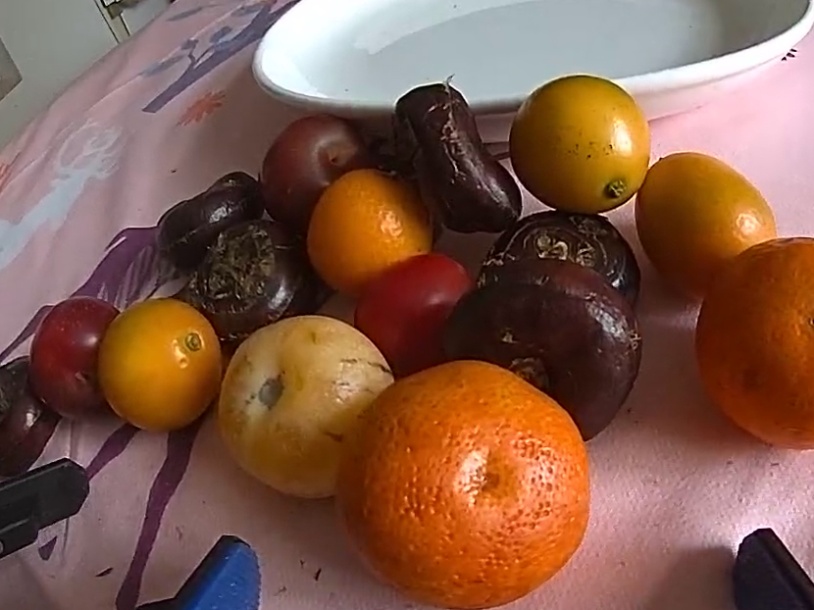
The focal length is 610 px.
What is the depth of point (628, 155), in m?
0.14
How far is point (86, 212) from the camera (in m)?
0.26
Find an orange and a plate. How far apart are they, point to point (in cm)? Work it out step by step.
Orange: pixel (463, 498), depth ≈ 9.5 cm
Plate: pixel (670, 11), depth ≈ 25.1 cm
Difference in the image plane ≈ 21.8 cm
Depth difference = 25.1 − 9.5 = 15.6 cm
Distance = √(difference in the image plane² + depth difference²) = √(21.8² + 15.6²) = 26.8 cm
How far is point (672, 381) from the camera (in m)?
0.14
